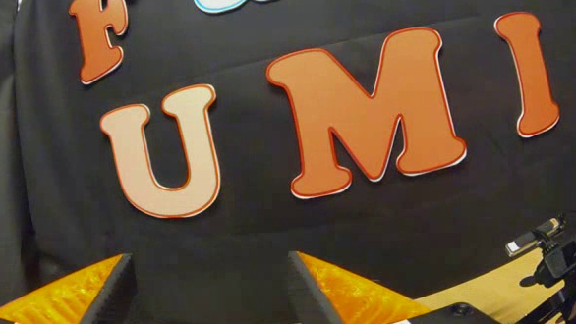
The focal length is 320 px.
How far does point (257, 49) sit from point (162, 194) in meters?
0.427

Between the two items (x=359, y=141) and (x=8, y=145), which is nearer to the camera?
(x=359, y=141)

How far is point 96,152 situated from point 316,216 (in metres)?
0.582

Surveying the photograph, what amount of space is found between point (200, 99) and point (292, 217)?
0.346m

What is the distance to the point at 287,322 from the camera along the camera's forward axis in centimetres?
71.6

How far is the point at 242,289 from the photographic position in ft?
2.286

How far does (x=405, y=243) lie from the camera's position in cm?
64.5

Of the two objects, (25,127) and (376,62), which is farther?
(25,127)

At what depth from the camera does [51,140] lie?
2.543ft

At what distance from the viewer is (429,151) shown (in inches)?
23.83

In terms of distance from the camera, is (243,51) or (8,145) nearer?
(243,51)

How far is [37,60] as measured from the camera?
78.1 centimetres

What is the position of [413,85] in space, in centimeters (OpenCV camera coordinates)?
(26.1, -16.1, 58.9)

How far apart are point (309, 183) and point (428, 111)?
293 mm

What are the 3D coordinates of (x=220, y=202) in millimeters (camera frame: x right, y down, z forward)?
(-141, 101, 661)

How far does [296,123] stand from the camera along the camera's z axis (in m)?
0.621

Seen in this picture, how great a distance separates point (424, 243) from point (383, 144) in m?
0.275

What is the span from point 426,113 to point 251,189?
1.312ft

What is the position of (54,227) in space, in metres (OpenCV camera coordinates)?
(-0.719, 0.273, 0.790)

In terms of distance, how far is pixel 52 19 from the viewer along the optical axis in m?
0.758

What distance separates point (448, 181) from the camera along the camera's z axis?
61.3 centimetres
